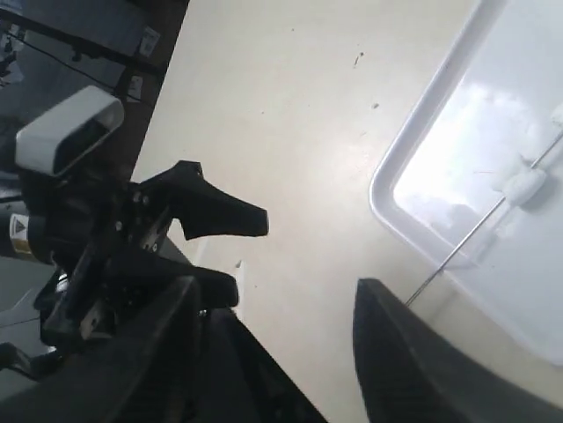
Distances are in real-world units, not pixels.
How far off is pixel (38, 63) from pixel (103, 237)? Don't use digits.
Seventy-one inches.
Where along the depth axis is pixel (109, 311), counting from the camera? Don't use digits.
Nine inches.
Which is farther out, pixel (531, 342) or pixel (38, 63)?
Pixel (38, 63).
